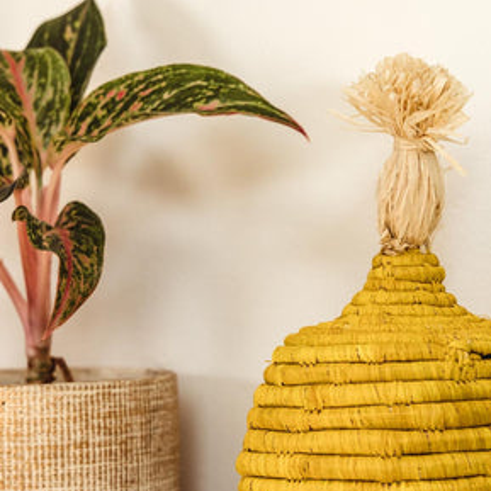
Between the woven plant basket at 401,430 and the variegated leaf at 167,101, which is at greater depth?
variegated leaf

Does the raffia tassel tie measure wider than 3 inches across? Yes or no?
No

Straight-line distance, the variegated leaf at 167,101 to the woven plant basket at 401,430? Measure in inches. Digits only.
8.9

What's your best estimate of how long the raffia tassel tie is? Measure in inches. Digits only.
3.4

